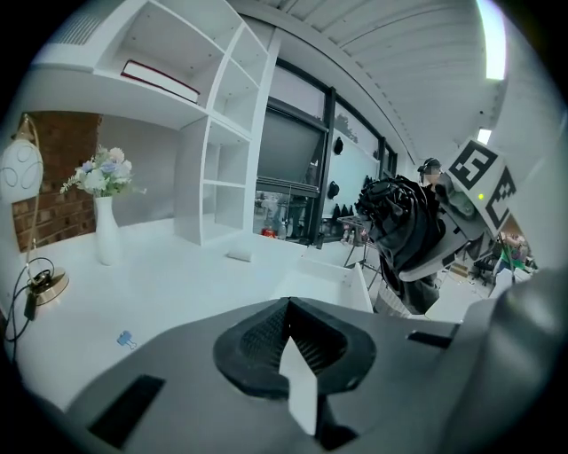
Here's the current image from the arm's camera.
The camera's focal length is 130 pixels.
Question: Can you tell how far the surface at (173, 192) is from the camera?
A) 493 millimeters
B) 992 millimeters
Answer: A)

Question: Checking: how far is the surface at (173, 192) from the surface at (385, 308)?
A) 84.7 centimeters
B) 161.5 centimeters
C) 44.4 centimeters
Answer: B)

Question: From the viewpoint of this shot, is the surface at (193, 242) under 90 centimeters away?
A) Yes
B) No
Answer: A)

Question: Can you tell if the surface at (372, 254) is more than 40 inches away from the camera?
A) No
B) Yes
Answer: B)

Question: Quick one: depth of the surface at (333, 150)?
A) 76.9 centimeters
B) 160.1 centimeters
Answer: B)

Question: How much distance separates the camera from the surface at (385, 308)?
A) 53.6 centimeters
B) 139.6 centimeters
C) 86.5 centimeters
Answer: C)

